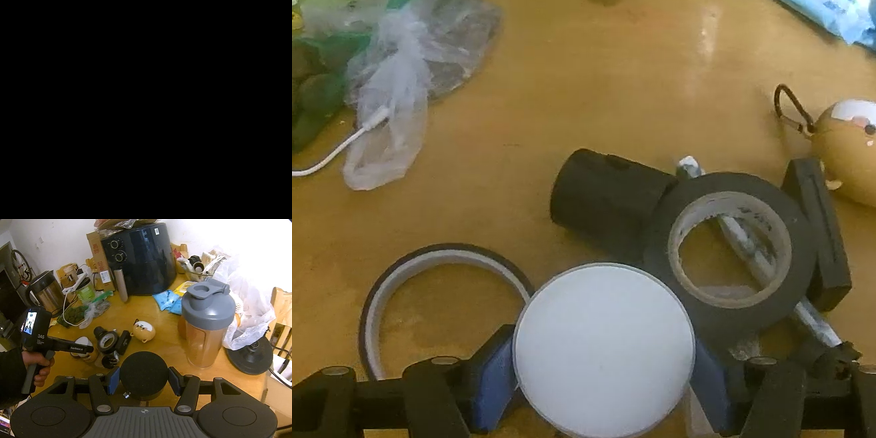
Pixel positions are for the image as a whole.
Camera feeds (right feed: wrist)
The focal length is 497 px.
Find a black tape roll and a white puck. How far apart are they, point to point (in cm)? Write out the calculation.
Black tape roll: pixel (733, 240), depth ≈ 22.5 cm
White puck: pixel (603, 351), depth ≈ 13.1 cm
Gap across the image ≈ 6.6 cm
Depth gap = 22.5 − 13.1 = 9.4 cm
Straight-line distance = √(gap across the image² + depth gap²) = √(6.6² + 9.4²) = 11.5 cm
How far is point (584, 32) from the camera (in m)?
0.32
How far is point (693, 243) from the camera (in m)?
0.24
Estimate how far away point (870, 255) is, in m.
0.23
